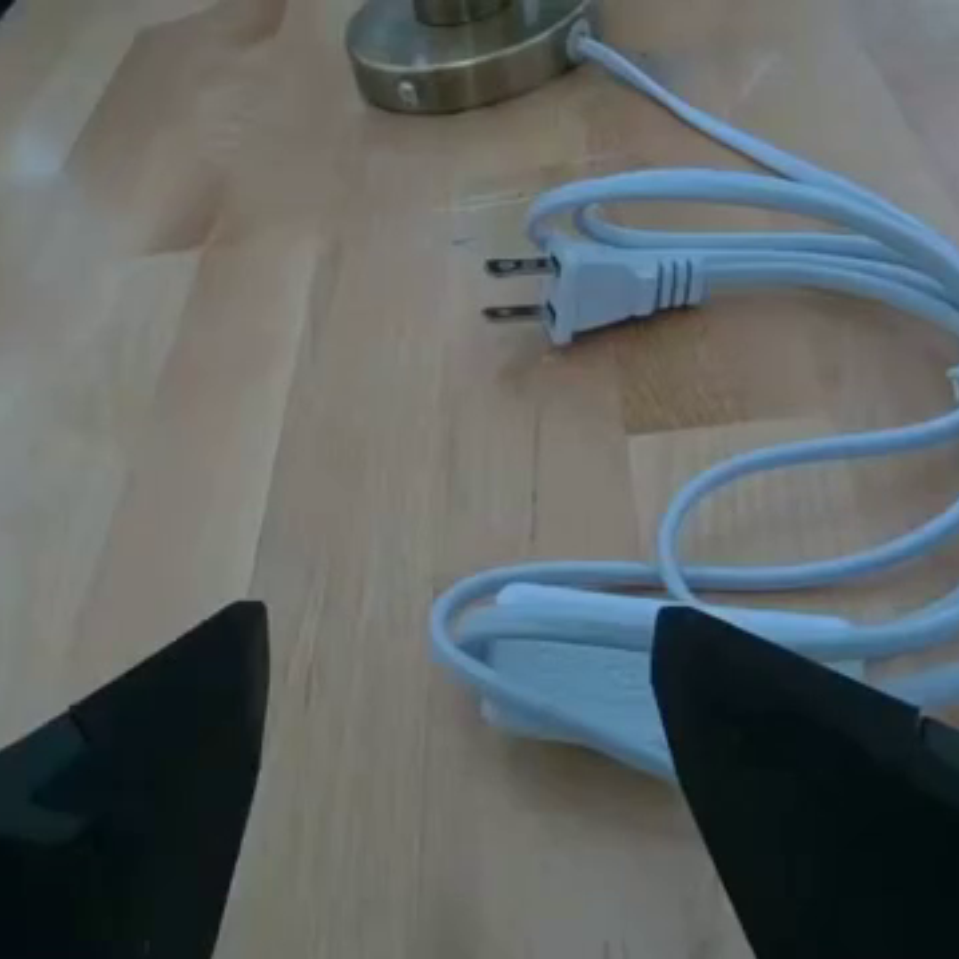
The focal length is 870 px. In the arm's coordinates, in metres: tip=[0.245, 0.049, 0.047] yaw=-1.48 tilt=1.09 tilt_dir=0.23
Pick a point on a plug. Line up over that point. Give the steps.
Plug: at (615, 284)
Where the gripper would land: (529, 809)
Offset right in the picture ≈ 0.037 m
Offset up in the picture ≈ 0.121 m
Picture right, in the arm's axes = (cos(yaw), sin(yaw)) = (cos(-1.48), sin(-1.48)) = (0.091, -0.996)
Picture up, in the arm's axes = (-sin(yaw), cos(yaw)) = (0.996, 0.091)
Move = offset right × picture right + offset up × picture up = 0.037 × (0.091, -0.996) + 0.121 × (0.996, 0.091) = (0.124, -0.026) m
Target = tip + move = (0.245, 0.049) + (0.124, -0.026) = (0.369, 0.023) m
Length of the move = √(0.124² + (-0.026)²) = 0.127 m
Lined up before the move (within 0.02 m)? 0.127 ≥ 0.02, so no
